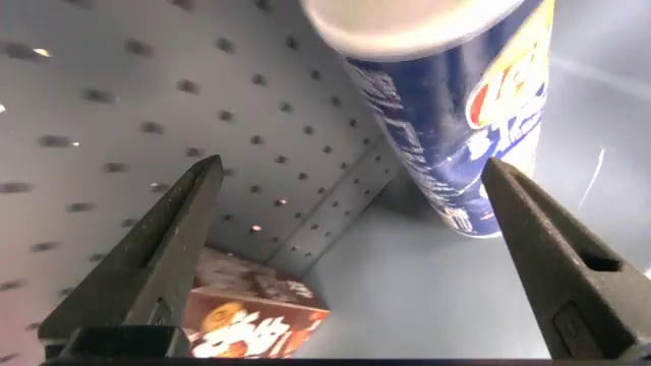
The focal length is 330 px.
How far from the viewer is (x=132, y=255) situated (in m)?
0.079

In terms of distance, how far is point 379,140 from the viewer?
254 mm

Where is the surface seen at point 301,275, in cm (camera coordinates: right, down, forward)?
(-2.0, 7.9, 29.4)

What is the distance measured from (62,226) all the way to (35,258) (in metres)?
0.021

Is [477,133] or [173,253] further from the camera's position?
[477,133]

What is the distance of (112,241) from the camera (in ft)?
0.585

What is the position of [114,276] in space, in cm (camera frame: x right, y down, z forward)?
(-4.7, 2.0, 7.4)

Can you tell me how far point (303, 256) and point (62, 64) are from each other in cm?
21.0

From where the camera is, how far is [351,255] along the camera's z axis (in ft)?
0.914

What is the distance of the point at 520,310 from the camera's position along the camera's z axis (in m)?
0.211

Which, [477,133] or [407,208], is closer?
[477,133]

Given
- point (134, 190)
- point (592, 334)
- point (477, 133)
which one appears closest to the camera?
point (592, 334)

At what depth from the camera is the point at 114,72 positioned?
0.440ft

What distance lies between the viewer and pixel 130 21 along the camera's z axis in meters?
0.127

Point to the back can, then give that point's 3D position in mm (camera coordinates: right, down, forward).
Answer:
[459,121], at (51, -24, 126)

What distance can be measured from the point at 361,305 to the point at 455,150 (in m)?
0.161

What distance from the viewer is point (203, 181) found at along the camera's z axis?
0.346 ft

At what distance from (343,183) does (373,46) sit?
16.4 centimetres
